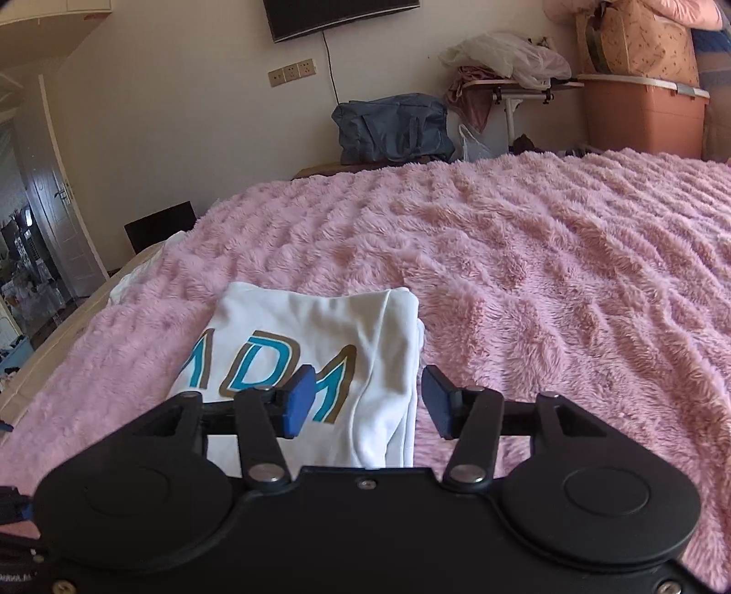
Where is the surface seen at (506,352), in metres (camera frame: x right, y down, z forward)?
(0.123, 0.051, 0.280)

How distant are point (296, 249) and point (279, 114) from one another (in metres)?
1.439

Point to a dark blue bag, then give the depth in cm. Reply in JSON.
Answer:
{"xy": [392, 128], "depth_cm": 138.3}

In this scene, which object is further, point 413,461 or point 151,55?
point 151,55

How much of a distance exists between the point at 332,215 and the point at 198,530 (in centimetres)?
60.8

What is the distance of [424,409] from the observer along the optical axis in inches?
9.76

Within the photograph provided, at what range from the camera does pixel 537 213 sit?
44.4 cm

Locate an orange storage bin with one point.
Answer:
[644, 119]

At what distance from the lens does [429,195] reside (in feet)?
2.093

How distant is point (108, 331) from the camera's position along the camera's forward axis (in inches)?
17.11

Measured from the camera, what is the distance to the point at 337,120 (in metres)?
1.428

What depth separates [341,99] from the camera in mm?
1525

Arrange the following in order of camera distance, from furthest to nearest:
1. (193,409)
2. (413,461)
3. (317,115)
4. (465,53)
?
(317,115) > (465,53) > (413,461) > (193,409)

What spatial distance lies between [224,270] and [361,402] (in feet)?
1.276

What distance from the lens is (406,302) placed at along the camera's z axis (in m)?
0.300

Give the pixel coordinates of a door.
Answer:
(55, 192)

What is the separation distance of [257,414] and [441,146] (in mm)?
1563

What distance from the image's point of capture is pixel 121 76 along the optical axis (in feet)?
4.815

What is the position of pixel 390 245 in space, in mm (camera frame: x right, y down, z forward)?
(34, -70, 472)

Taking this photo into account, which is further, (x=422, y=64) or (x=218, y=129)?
(x=218, y=129)
